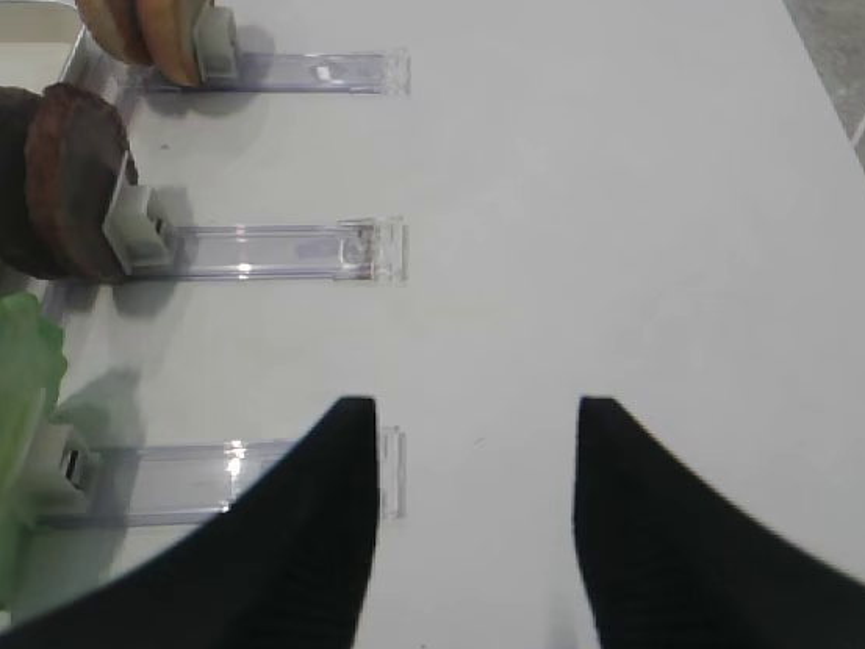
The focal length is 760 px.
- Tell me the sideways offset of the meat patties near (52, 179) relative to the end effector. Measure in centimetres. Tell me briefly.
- Roughly 17.4 cm left for the meat patties near (52, 179).
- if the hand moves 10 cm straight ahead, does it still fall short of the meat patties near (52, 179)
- Yes
